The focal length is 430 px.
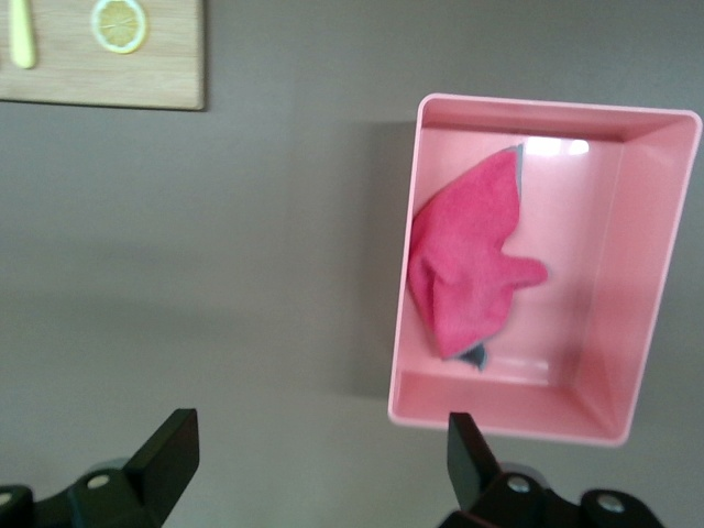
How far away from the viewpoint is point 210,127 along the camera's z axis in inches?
19.22

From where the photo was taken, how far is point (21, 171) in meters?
0.52

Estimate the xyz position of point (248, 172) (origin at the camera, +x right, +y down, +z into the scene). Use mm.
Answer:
(-124, -109, 496)

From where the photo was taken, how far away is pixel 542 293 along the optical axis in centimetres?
50.1

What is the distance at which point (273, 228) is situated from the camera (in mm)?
508

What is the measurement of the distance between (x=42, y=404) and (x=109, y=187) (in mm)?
325

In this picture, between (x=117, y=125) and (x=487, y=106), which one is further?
(x=117, y=125)

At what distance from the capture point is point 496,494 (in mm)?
101

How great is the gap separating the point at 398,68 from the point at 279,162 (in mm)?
167

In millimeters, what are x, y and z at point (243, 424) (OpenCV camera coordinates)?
(-148, 211, 565)

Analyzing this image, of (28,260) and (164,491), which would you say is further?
(28,260)

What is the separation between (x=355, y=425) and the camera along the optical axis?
1.817 feet

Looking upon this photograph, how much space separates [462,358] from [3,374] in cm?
61.7

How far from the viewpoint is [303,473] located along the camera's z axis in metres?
0.57

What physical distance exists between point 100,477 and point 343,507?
0.55 m

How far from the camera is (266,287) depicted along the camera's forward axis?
0.52m

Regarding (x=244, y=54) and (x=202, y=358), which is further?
(x=202, y=358)
